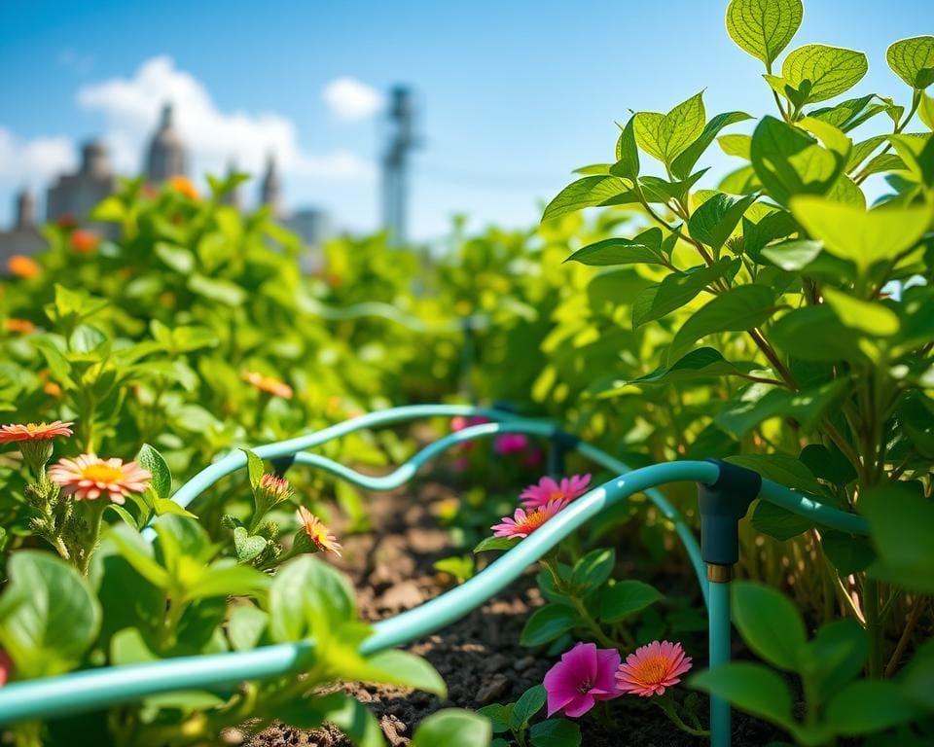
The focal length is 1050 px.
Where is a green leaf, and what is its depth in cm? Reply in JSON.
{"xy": [861, 229], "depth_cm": 45.2}
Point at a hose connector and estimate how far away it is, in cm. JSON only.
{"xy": [725, 515], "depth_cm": 55.7}
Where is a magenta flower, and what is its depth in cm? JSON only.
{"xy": [582, 680], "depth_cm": 63.6}
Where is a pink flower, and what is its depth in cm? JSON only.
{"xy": [99, 478], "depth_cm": 55.6}
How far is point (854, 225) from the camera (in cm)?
45.0
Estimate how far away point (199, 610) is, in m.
0.503
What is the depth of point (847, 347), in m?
0.480
